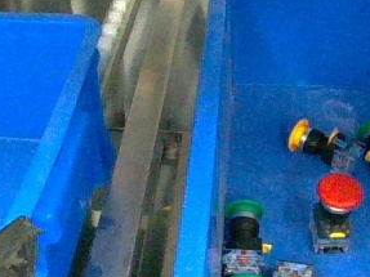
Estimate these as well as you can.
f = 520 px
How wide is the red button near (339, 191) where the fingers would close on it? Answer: 4.2 cm.
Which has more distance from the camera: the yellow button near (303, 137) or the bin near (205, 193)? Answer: The yellow button.
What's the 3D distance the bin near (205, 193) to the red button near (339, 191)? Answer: 19.3 cm.
